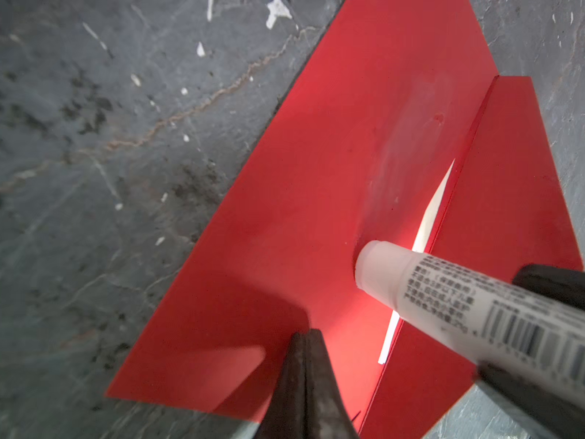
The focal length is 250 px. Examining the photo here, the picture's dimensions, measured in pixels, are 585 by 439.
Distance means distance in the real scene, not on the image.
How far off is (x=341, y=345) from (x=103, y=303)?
0.292 ft

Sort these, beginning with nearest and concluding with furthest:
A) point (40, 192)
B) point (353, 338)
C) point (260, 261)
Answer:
1. point (40, 192)
2. point (260, 261)
3. point (353, 338)

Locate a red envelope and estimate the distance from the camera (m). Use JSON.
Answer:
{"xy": [316, 198], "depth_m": 0.096}

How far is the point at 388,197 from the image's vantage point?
0.114 m

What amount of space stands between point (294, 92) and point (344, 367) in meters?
0.111

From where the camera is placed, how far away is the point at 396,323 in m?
0.128

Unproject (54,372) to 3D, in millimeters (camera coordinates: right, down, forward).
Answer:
(-60, 36, 67)

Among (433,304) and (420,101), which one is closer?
(433,304)

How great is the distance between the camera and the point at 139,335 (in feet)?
0.244

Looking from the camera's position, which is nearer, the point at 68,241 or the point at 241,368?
the point at 68,241

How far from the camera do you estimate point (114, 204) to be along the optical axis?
0.224 ft

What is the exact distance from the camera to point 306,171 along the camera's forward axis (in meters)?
0.093

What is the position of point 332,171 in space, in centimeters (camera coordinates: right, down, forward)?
(1.7, -1.8, 9.8)

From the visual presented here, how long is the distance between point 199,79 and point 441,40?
0.128 m

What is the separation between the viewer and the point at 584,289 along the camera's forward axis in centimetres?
5.8

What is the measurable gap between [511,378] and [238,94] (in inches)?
4.08

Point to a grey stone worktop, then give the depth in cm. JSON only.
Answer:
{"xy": [68, 152], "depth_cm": 6.3}

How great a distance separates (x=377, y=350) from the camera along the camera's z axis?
0.122 m

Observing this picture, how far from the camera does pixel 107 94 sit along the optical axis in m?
0.065
